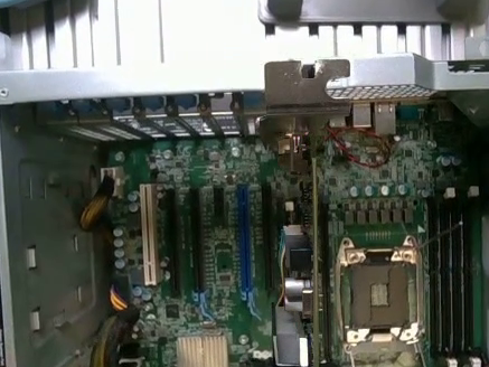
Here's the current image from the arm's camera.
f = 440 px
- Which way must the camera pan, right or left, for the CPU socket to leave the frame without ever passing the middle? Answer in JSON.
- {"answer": "left"}
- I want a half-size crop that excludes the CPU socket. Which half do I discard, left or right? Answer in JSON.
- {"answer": "right"}
